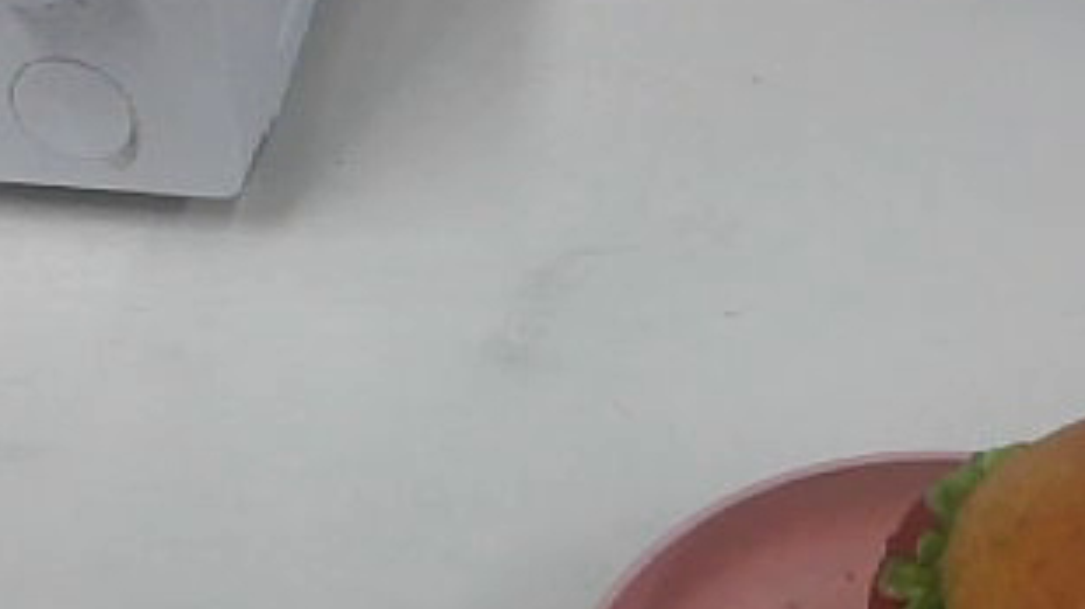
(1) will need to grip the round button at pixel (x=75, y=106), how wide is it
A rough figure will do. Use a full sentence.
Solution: The real-world width of the round button at pixel (x=75, y=106) is close to 35 millimetres.
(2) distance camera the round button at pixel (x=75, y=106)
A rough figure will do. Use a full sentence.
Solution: Seen from the camera, the round button at pixel (x=75, y=106) lies at a depth of 502 millimetres.
